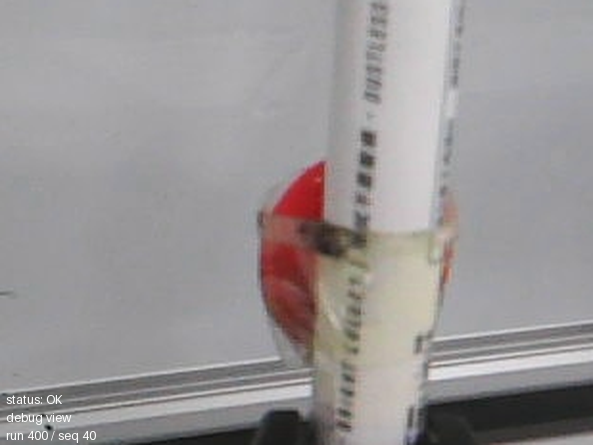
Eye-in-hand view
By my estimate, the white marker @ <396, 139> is 10.0 cm from the camera.
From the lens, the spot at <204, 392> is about 24.5 cm away.
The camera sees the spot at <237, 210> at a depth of 21.4 cm.
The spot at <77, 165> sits 20.4 cm from the camera.
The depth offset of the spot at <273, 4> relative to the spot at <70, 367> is -5.0 cm.
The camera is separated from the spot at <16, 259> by 21.7 cm.
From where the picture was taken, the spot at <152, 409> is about 24.5 cm away.
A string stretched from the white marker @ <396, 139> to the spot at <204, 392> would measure 15.8 cm.
